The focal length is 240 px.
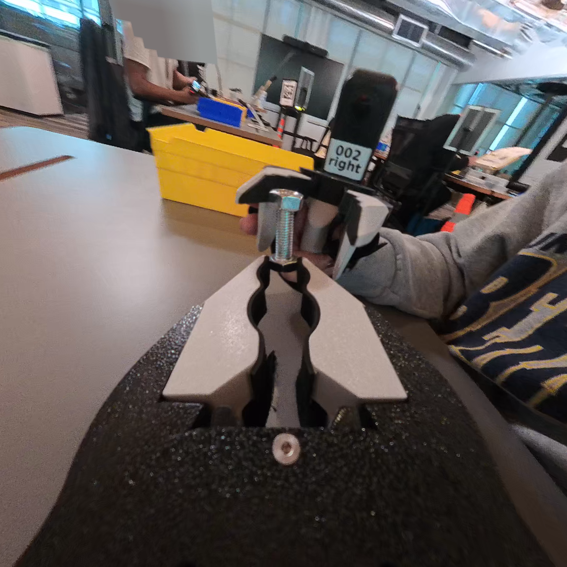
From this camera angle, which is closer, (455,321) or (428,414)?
(428,414)

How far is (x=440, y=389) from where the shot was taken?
6.5 cm

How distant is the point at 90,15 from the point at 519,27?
720.5 cm

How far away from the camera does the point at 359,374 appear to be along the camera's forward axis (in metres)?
0.069

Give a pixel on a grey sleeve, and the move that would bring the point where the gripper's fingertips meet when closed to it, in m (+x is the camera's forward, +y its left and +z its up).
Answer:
(445, 267), offset (0.161, -0.212, 0.006)

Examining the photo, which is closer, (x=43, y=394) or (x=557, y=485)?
(x=43, y=394)

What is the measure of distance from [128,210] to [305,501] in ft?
1.372

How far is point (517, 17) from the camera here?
3.684m

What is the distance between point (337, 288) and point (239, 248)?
26.0 centimetres

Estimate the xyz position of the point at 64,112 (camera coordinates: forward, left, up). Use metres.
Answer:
(3.571, 3.287, 2.560)

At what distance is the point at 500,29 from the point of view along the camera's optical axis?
4.119 meters

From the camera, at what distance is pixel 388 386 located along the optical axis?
66 millimetres

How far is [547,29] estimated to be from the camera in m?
3.687

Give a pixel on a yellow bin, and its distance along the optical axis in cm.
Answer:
(221, 174), 38.4 cm

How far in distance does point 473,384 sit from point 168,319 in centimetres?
30.4

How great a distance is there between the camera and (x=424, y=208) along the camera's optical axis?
7.828ft

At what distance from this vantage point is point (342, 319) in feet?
0.291

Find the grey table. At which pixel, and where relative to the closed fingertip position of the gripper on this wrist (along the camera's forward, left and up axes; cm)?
(92,245), offset (11.6, 21.6, 2.8)

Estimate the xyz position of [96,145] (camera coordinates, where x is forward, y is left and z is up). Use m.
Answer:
(0.569, 0.447, 0.330)

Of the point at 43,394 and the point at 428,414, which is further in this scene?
the point at 43,394
